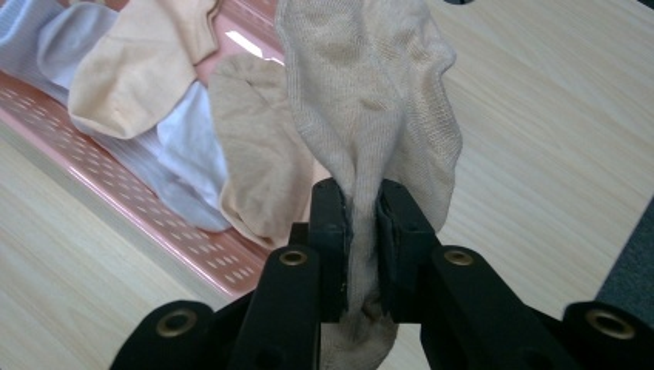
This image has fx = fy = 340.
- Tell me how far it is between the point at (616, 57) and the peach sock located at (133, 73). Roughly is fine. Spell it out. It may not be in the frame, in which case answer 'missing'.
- Forty-five centimetres.
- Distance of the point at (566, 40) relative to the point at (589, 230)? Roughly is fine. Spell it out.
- Nineteen centimetres.
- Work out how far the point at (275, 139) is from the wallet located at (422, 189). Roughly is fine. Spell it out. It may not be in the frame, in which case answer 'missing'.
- missing
